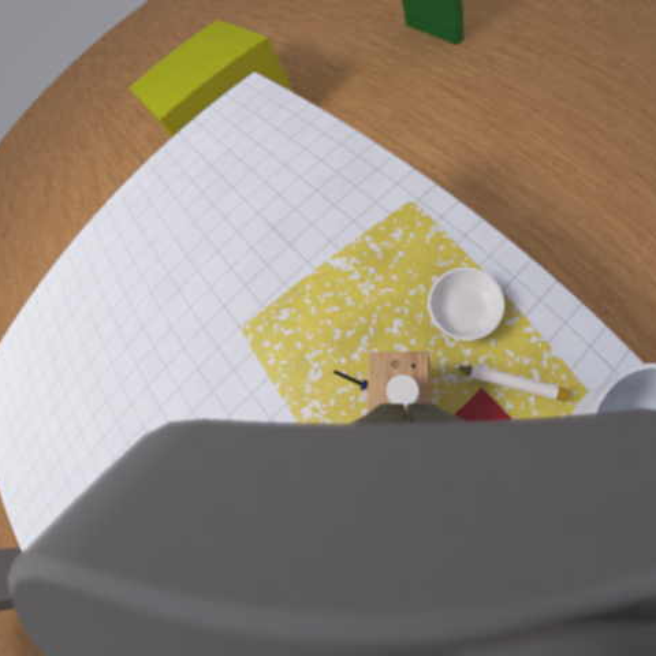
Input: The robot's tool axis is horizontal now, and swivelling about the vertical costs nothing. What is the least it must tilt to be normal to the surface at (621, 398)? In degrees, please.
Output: 90
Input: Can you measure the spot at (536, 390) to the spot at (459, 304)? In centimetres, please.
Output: 12.3
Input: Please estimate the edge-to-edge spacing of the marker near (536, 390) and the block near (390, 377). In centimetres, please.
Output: 2.5
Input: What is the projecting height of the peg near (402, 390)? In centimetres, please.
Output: 1.4
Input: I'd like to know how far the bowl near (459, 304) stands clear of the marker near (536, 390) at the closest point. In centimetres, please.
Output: 2.6
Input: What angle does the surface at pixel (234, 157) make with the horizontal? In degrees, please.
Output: 0
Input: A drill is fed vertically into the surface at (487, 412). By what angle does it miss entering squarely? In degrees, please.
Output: 0
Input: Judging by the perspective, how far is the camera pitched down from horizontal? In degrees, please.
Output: 66
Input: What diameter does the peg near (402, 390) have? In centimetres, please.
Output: 2.7
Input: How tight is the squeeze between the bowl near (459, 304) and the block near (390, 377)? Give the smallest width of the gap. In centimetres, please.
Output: 3.4
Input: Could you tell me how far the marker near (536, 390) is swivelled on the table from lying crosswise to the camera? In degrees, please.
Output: 20
